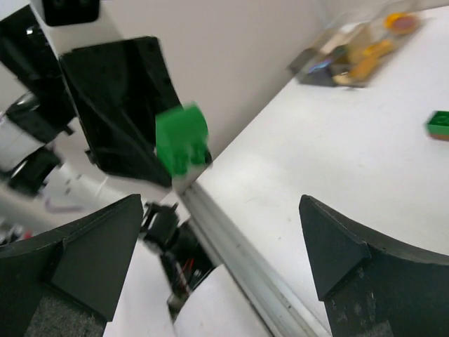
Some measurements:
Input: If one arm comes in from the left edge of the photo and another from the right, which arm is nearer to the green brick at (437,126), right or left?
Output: Right
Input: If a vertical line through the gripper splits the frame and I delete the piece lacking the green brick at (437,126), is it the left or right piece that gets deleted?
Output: Left
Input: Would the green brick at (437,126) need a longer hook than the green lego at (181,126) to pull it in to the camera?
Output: Yes
